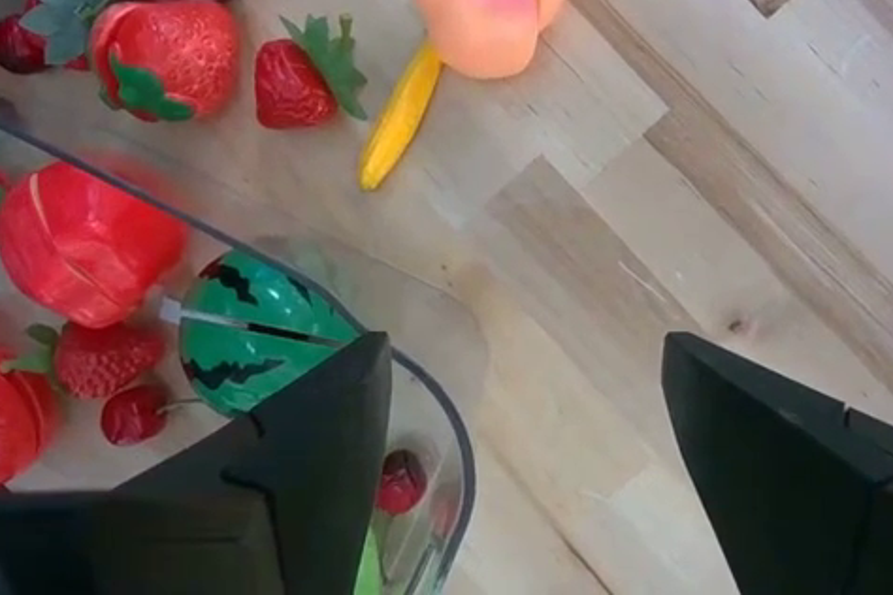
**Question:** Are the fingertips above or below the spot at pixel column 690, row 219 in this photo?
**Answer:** Below

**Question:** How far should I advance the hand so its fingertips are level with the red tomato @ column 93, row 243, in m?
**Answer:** 0.086 meters

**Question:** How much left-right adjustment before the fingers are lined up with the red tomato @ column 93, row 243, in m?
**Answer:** Left by 0.135 meters

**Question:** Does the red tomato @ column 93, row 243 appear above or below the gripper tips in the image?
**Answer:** Above

